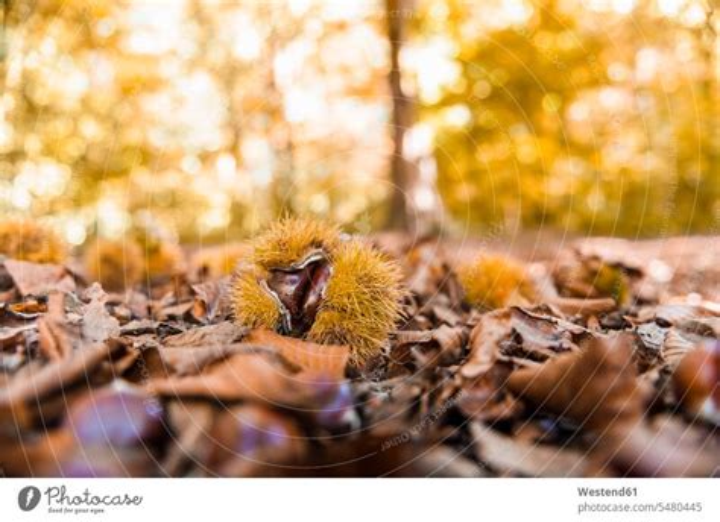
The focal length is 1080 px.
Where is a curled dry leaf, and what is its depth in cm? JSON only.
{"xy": [243, 381], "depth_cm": 37.5}
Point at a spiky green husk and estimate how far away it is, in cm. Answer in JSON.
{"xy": [345, 289], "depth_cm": 39.8}
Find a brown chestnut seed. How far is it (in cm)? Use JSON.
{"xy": [300, 292], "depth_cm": 40.4}
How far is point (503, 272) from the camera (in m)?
0.50
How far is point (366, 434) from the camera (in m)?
0.38
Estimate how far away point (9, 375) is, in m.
0.39
